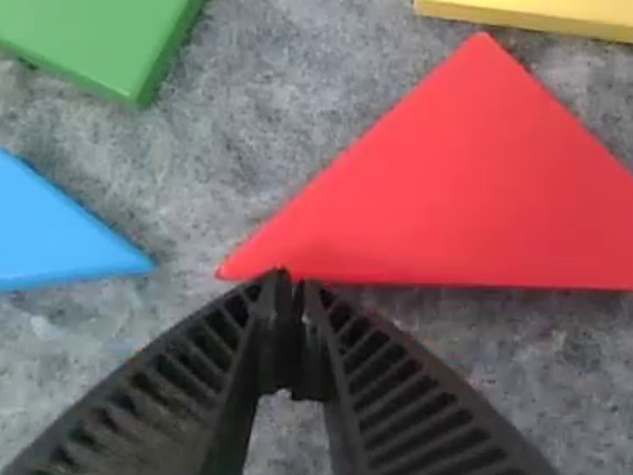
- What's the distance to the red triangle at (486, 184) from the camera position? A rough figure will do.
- approx. 5 inches
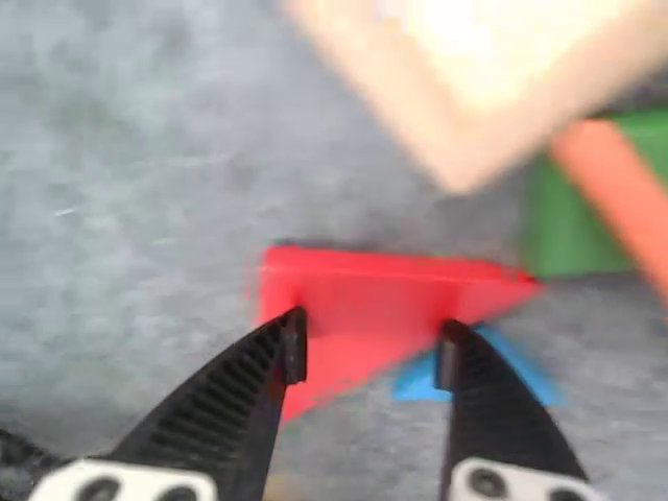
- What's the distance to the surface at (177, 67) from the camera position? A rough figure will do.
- approx. 4 inches
